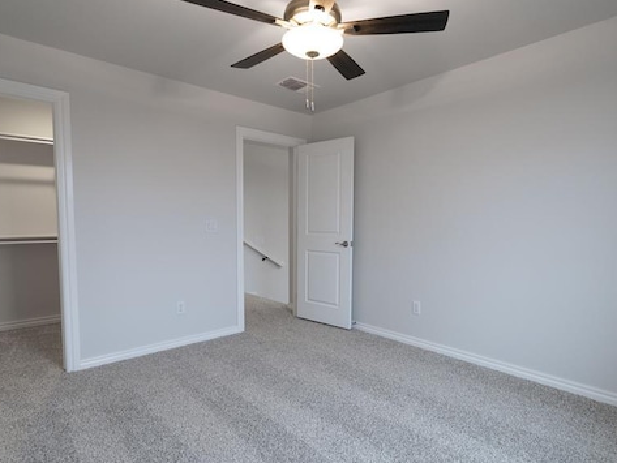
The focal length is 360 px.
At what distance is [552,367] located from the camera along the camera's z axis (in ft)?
8.00

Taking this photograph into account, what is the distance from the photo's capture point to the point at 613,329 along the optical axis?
2.19 meters

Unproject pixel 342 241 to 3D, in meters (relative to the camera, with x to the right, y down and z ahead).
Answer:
(0.36, 0.12, 3.74)

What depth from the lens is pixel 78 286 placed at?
2.74 metres

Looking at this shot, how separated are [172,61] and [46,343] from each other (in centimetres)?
274

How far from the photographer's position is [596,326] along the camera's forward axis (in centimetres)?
225

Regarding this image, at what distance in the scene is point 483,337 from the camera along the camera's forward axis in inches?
110

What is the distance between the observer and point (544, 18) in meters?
2.20

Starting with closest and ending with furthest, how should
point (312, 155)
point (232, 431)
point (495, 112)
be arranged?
point (232, 431), point (495, 112), point (312, 155)

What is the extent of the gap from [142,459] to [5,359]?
2.06m

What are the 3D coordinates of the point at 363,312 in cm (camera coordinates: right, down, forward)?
(58, 85, 372)

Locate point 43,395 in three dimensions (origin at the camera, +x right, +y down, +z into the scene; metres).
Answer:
(-1.70, 1.06, 2.30)

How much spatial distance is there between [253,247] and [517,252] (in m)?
3.81

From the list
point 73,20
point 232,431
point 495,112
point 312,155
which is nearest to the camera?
point 232,431

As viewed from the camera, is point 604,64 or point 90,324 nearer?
point 604,64

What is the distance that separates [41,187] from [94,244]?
5.65ft

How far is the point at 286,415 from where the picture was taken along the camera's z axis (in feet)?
6.80

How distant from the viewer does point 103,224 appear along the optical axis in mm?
2851

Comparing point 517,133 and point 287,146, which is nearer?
point 517,133

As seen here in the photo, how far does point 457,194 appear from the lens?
295cm

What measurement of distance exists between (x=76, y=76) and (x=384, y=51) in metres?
2.27

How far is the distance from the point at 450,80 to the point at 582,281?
5.93 feet
